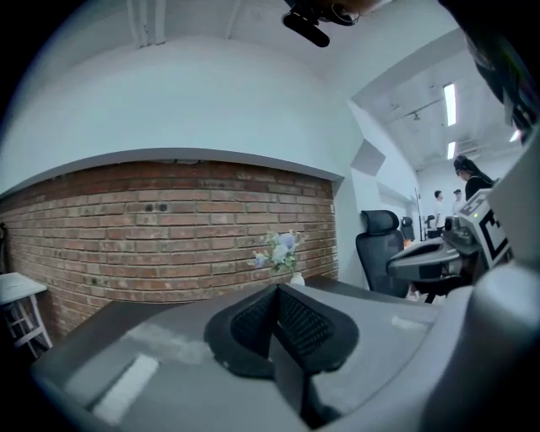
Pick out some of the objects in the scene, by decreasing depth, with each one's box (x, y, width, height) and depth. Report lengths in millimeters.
1. black mesh office chair: [356, 210, 52, 88], 642 mm
2. white flower vase: [290, 273, 15, 13], 490 mm
3. pale artificial flower bouquet: [253, 230, 51, 54], 433 mm

